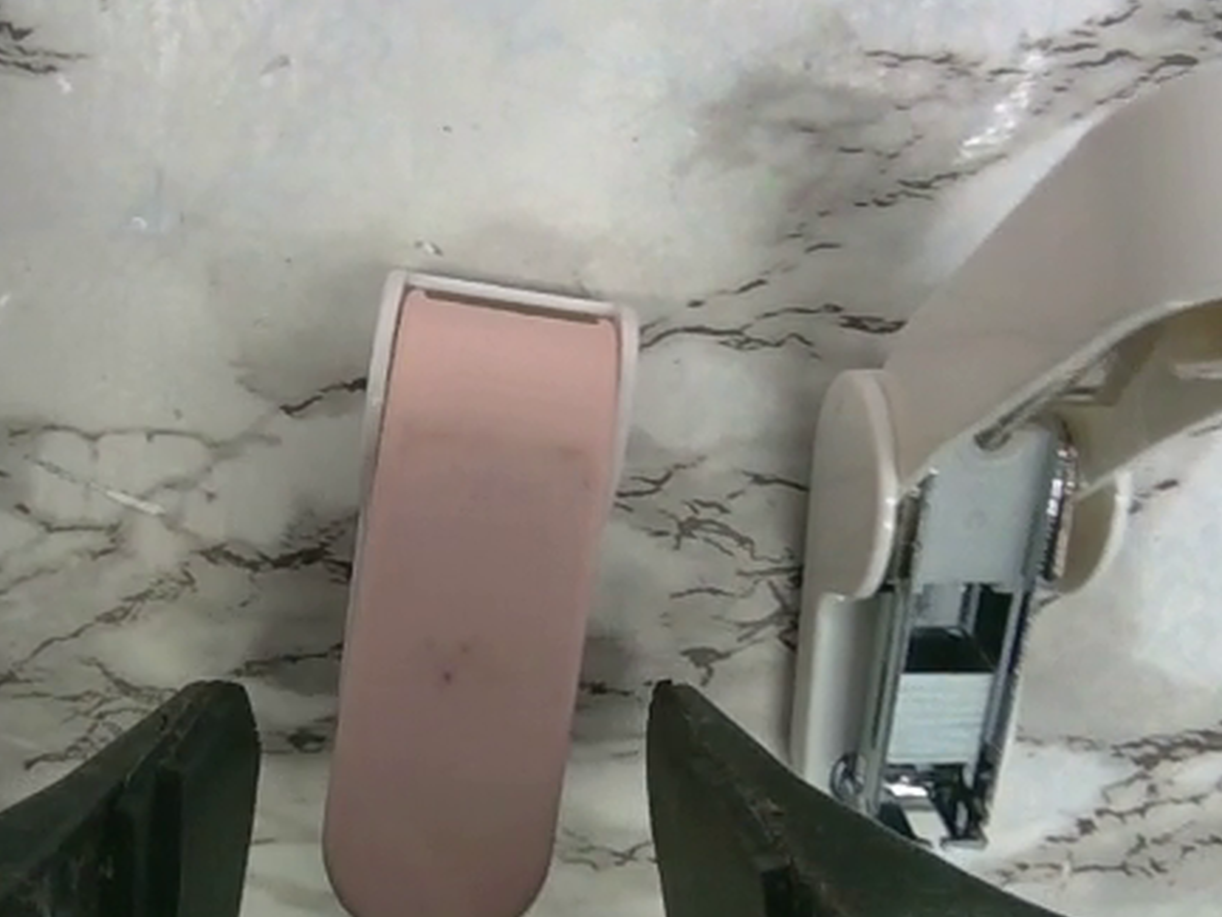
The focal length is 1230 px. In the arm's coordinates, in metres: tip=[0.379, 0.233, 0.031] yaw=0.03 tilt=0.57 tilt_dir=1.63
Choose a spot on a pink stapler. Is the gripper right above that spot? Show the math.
Pink stapler: at (503, 365)
Going straight down, the gripper lands at: (446, 711)
Offset right in the image ≈ 0.007 m
Offset up in the image ≈ 0.045 m
Image right, in the arm's axes = (cos(yaw), sin(yaw)) = (cos(0.03), sin(0.03)) = (1.000, 0.030)
Image up, in the arm's axes = (-sin(yaw), cos(yaw)) = (-0.030, 1.000)
Move = offset right · image right + offset up · image up = 0.007 · (1.000, 0.030) + 0.045 · (-0.030, 1.000) = (0.006, 0.045) m
Goal = tip + move = (0.379, 0.233) + (0.006, 0.045) = (0.385, 0.278) m
Length of the move = √(0.006² + 0.045²) = 0.045 m
Lined up (within 0.02 m)? 0.045 ≥ 0.02, so no
